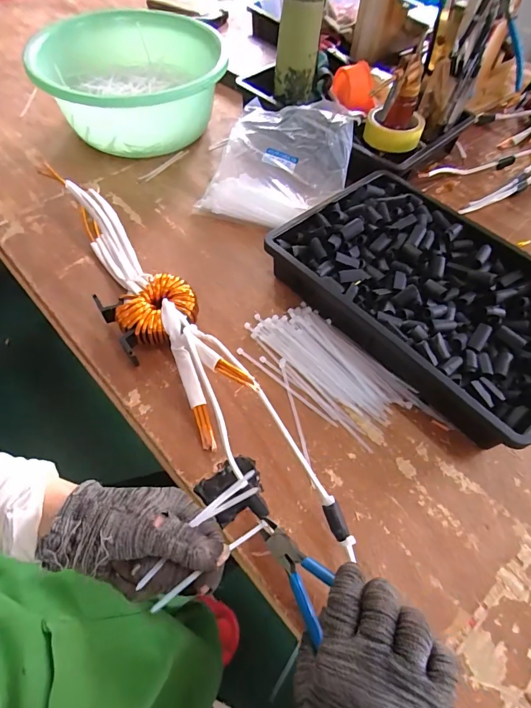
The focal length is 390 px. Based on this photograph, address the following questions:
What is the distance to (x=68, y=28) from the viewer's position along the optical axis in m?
0.677

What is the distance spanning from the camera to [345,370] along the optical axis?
46.0 cm

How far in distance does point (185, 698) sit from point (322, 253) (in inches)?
21.53

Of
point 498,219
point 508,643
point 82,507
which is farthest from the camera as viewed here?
point 498,219

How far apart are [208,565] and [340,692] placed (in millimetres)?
110

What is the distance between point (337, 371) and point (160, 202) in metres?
0.391

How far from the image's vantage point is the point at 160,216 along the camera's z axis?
60.2 cm

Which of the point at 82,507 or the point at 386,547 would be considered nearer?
the point at 82,507

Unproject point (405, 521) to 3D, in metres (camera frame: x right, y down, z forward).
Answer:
(0.137, 0.164, 0.373)

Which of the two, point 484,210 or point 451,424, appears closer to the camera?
point 451,424

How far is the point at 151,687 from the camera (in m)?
0.380

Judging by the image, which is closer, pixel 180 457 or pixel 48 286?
pixel 180 457

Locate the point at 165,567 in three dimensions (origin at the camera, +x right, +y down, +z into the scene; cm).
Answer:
(-7.2, 15.4, 27.3)

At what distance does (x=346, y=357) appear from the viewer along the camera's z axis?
1.538 ft

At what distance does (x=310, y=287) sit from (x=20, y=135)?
24.67 inches

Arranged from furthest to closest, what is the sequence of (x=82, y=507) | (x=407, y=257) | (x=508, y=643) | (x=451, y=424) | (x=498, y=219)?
(x=498, y=219) → (x=407, y=257) → (x=451, y=424) → (x=508, y=643) → (x=82, y=507)

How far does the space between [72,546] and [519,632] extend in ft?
1.230

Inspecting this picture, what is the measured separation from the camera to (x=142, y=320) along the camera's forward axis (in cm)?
44.6

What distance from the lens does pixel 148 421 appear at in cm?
41.4

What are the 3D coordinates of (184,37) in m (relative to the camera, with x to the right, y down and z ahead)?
(-0.147, -0.570, 0.714)

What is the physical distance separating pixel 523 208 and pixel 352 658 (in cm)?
70.6

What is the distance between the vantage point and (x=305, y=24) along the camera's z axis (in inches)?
24.22

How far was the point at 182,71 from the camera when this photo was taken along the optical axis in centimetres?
76.7
